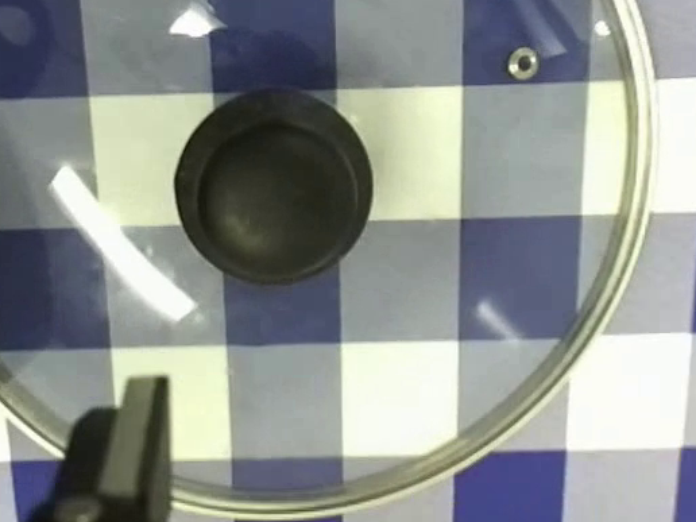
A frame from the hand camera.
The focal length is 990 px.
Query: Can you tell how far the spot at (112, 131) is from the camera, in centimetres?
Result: 32
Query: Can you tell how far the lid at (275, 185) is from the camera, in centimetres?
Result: 27
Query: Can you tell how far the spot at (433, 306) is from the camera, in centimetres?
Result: 34
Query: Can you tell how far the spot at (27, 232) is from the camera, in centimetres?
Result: 33
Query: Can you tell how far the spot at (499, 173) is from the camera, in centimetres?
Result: 33
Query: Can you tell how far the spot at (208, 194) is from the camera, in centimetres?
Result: 27
